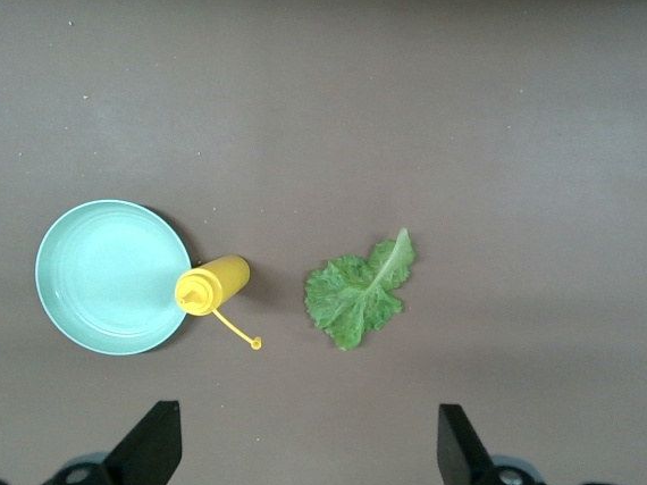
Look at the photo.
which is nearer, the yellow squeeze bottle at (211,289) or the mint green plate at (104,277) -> The closer one is the yellow squeeze bottle.
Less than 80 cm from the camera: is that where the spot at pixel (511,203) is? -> Yes.
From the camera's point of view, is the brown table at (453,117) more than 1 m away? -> No.
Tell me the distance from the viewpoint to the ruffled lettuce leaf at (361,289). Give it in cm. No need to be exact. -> Roughly 55 cm.
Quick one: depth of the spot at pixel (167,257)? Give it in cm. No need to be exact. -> 57 cm from the camera.
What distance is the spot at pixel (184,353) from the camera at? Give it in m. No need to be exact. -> It's roughly 0.59 m from the lens.
